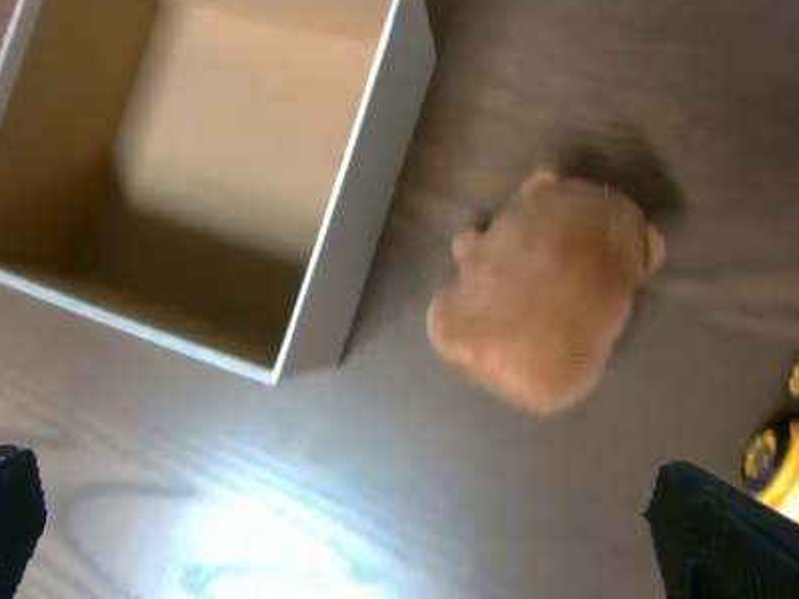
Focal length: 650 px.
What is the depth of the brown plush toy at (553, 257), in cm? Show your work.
True size ≈ 9.8 cm
Edge pixels: (486, 388), (592, 183)
Size in pixels = √((592 - 486)² + (388 - 183)²) = 231 px
Depth = focal length · true size / size in pixels = 650 · 9.8 / 231 = 27.6 cm
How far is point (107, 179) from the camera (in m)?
0.405
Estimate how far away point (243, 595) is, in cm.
36.1
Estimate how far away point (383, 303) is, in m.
0.359
